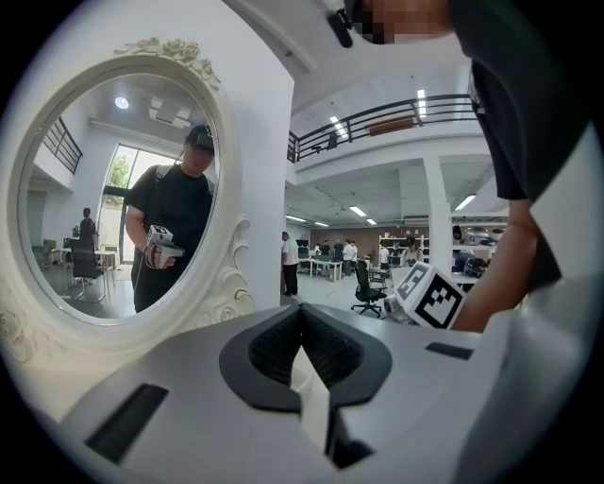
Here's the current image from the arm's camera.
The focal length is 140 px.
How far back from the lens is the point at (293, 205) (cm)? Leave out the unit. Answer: 445.8
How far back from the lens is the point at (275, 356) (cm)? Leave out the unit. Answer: 7.2
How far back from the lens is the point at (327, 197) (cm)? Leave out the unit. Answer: 374.9
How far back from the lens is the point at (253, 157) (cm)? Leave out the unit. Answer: 37.1
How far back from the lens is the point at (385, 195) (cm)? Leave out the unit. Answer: 333.6
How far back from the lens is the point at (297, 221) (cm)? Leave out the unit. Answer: 475.6
